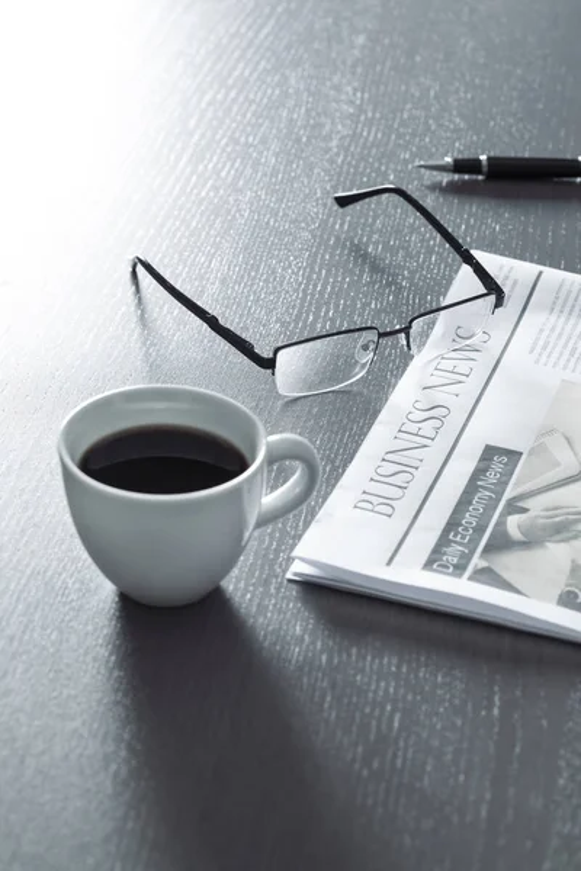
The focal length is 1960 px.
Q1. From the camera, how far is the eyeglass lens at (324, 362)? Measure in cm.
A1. 90.5 cm

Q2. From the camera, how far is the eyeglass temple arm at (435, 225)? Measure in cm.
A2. 103.6 cm

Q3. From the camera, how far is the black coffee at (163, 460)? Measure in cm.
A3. 76.4 cm

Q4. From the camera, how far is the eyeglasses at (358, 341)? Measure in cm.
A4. 92.1 cm

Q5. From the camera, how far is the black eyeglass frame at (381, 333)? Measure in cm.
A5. 93.5 cm

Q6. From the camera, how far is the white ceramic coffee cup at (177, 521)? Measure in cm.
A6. 73.4 cm

